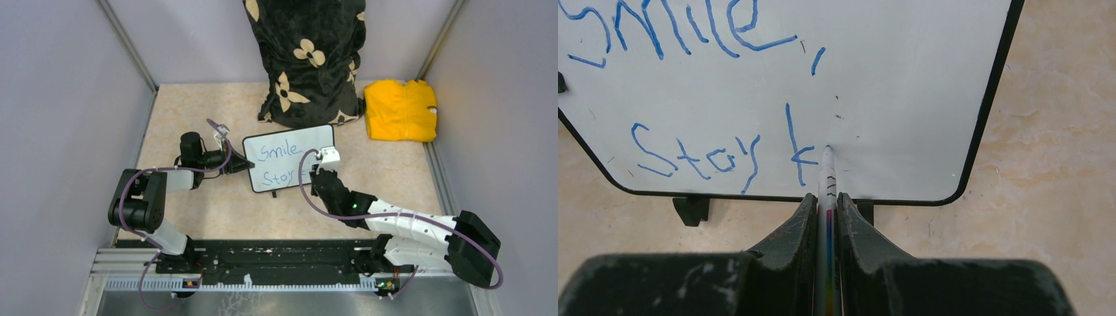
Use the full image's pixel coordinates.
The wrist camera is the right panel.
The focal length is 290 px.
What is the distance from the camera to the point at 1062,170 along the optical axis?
0.823 feet

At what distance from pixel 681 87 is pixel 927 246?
22.6 centimetres

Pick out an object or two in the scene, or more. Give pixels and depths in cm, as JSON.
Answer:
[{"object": "whiteboard", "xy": [900, 99], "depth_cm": 17.6}, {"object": "marker", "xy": [828, 172], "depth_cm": 17.2}]

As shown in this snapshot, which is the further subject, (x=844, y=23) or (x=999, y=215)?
(x=999, y=215)

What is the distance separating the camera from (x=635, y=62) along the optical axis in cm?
18.0

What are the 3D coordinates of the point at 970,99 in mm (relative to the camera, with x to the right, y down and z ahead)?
(80, -37, 171)

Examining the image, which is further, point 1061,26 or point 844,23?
point 1061,26

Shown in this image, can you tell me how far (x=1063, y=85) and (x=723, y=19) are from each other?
11.98 inches

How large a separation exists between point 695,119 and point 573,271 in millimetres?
207

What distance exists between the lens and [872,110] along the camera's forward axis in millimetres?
183

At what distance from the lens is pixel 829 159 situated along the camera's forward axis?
197 mm

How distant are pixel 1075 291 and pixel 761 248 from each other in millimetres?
273

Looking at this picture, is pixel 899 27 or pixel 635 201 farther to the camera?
pixel 635 201

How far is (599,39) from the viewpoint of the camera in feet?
0.57

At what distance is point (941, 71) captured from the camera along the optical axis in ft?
0.53

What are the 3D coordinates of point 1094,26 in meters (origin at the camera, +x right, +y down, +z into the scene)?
(0.259, -0.135, 0.285)

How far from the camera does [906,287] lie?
31 mm

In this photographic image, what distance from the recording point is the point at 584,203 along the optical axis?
28.3 centimetres
